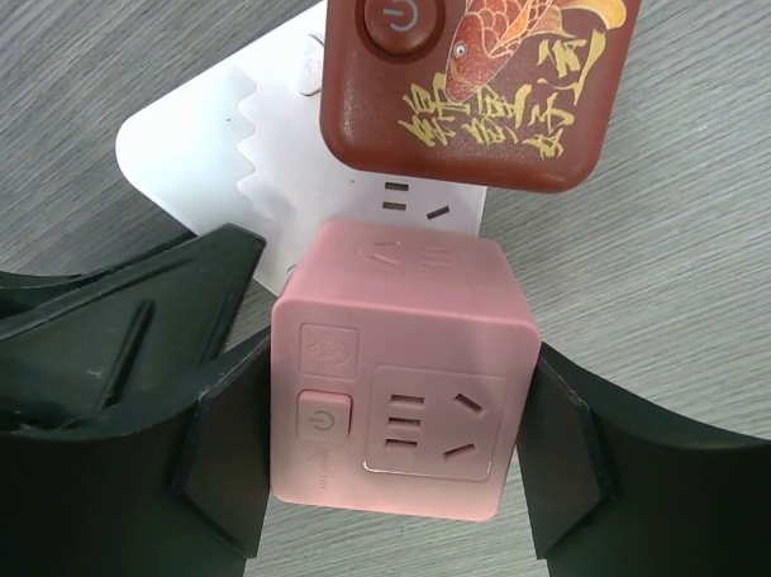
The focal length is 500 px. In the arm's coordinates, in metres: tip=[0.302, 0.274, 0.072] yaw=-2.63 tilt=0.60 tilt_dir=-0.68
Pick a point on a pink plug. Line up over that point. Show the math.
Pink plug: at (407, 338)
Spot straight below the gripper: (397, 341)
Gap right in the picture: about 0.012 m
Gap up in the picture: about 0.019 m
Picture right, in the arm's axes = (cos(yaw), sin(yaw)) = (cos(-2.63), sin(-2.63)) = (-0.872, -0.490)
Picture up, in the arm's axes = (-sin(yaw), cos(yaw)) = (0.490, -0.872)
Move = gap right * picture right + gap up * picture up = 0.012 * (-0.872, -0.490) + 0.019 * (0.490, -0.872) = (-0.001, -0.022) m
New position = tip + move = (0.302, 0.274) + (-0.001, -0.022) = (0.301, 0.252) m
Length of the move = sqrt((-0.001)^2 + (-0.022)^2) = 0.022 m
Lined up already (within 0.02 m)? 0.022 >= 0.02, so no
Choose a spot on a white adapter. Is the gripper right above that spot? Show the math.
White adapter: at (229, 149)
Spot straight below the gripper: (397, 341)
Gap right in the picture: about -0.056 m
Gap up in the picture: about 0.054 m
Picture right, in the arm's axes = (cos(yaw), sin(yaw)) = (cos(-2.63), sin(-2.63)) = (-0.872, -0.490)
Picture up, in the arm's axes = (-sin(yaw), cos(yaw)) = (0.490, -0.872)
Move = gap right * picture right + gap up * picture up = -0.056 * (-0.872, -0.490) + 0.054 * (0.490, -0.872) = (0.075, -0.020) m
New position = tip + move = (0.302, 0.274) + (0.075, -0.020) = (0.377, 0.254) m
Length of the move = sqrt(0.075^2 + (-0.020)^2) = 0.078 m
Lined up (within 0.02 m)? 0.078 >= 0.02, so no
